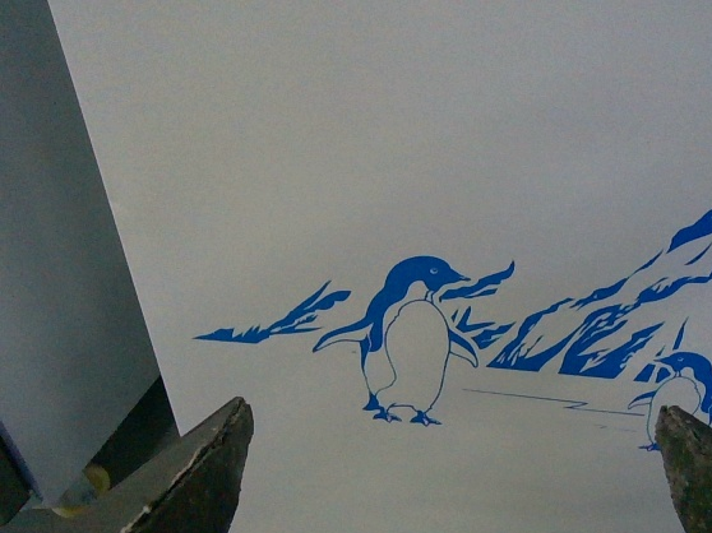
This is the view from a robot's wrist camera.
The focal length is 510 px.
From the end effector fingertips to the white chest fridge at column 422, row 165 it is 0.191m.
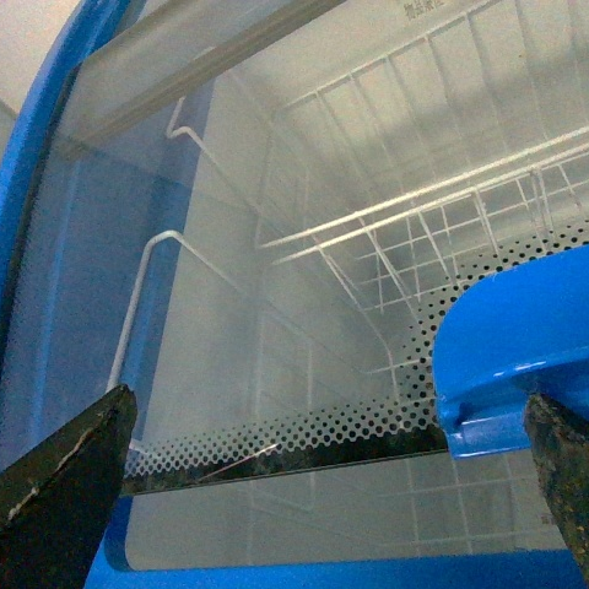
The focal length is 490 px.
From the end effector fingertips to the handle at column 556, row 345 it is 0.045m.
